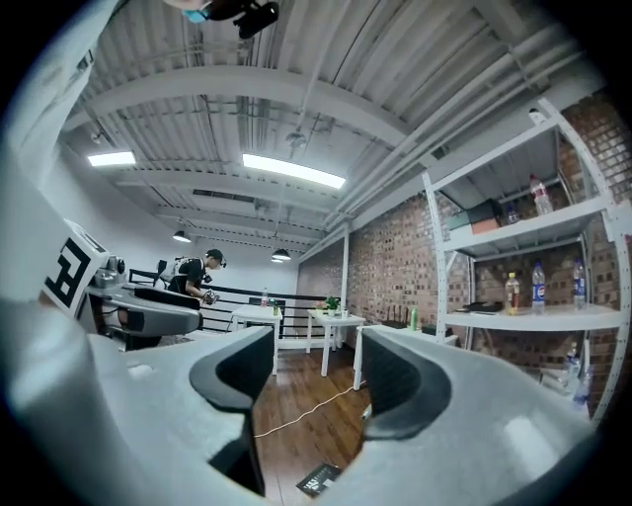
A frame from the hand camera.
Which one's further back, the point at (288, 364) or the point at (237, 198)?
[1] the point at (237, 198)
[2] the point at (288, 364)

[1] the point at (237, 198)

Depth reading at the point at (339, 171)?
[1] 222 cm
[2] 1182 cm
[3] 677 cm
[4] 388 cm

[1] 222 cm

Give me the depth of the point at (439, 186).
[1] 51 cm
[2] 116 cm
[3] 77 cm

[3] 77 cm

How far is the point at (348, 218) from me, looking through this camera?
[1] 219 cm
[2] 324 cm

[2] 324 cm

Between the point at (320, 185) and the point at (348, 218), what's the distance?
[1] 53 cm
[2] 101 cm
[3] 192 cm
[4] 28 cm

[2] 101 cm

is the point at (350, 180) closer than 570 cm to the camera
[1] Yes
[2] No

[1] Yes

